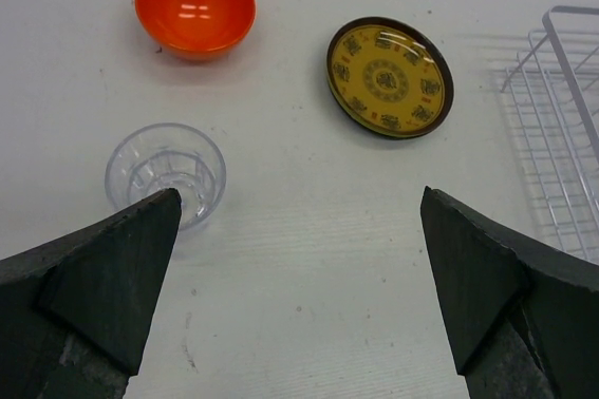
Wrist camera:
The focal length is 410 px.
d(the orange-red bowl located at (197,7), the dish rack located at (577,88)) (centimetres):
39
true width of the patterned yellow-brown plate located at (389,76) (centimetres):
15
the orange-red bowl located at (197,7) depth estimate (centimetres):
43
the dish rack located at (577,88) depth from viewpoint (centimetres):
39
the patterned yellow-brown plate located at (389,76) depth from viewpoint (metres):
0.46
